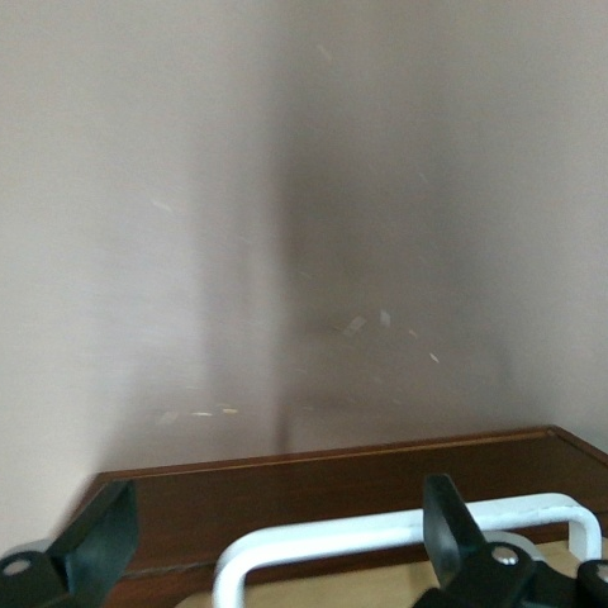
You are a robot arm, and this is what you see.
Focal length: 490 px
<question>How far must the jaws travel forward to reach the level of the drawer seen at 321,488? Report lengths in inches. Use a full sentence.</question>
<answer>For the fingertips to be even with the drawer seen at 321,488, the arm must advance 5.5 inches.</answer>
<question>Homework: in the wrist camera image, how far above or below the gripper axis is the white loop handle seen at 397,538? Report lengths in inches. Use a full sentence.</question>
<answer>In the gripper's frame, the white loop handle seen at 397,538 sits relative to its pointing line, up or down, at 1.5 inches down.</answer>
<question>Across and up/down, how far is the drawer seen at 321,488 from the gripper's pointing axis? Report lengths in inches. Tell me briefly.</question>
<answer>You'd move 0.6 inches right and 2.5 inches down.</answer>
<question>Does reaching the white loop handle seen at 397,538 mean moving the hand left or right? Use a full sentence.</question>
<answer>In the photo, the white loop handle seen at 397,538 is found to the right of the gripper.</answer>
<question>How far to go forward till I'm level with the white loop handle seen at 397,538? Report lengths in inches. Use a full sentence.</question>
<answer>The along-axis distance from the fingertips to the white loop handle seen at 397,538 works out to 1.5 inches.</answer>
